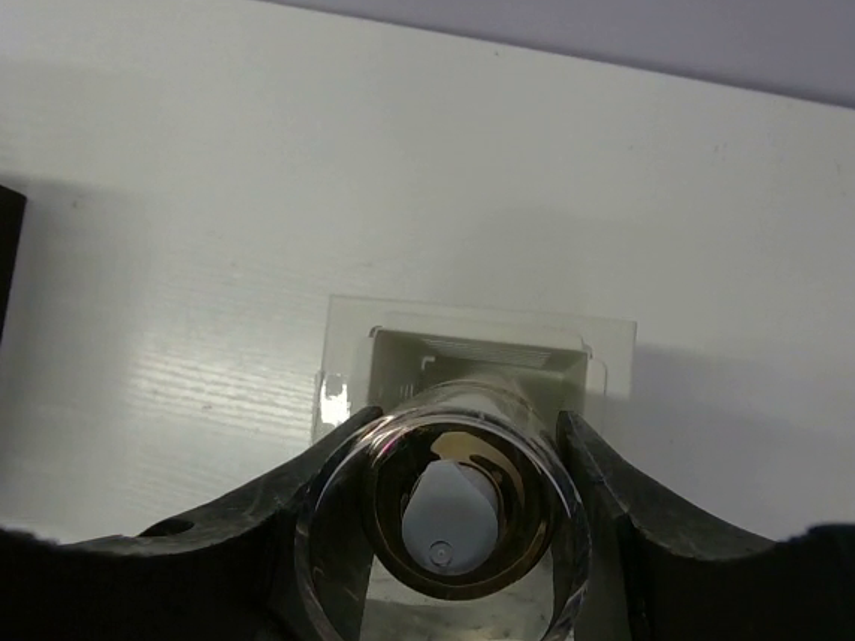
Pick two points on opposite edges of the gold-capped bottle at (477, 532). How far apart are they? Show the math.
Actual size ≈ 4.8 cm
Edge pixels: (309, 613), (572, 487)
Apparent size = √((572 - 309)² + (613 - 487)²) = 292 px
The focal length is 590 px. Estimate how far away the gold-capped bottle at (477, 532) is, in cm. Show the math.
Depth = focal length · actual size / apparent size = 590 · 4.8 / 292 = 9.7 cm
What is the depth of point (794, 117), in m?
0.335
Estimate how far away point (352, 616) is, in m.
0.104
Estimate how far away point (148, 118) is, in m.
0.349
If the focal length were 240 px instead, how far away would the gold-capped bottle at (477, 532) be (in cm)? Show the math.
Depth = focal length · actual size / apparent size = 240 · 4.8 / 292 = 3.9 cm
